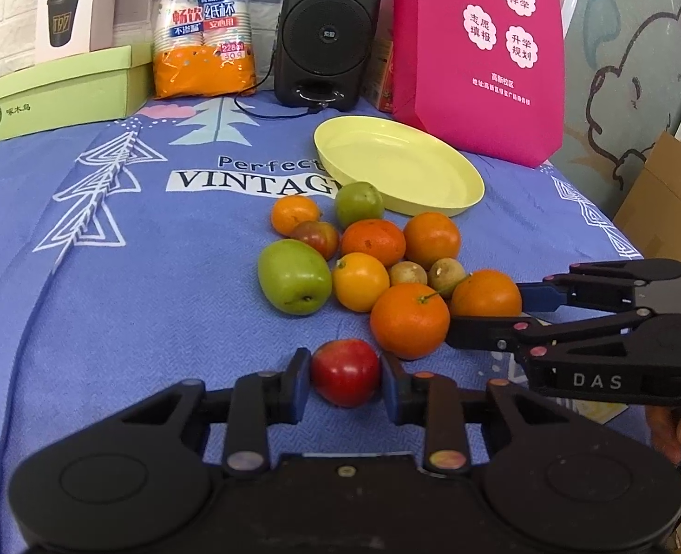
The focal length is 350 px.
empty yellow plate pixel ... (425, 163)
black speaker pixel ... (325, 38)
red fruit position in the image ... (345, 372)
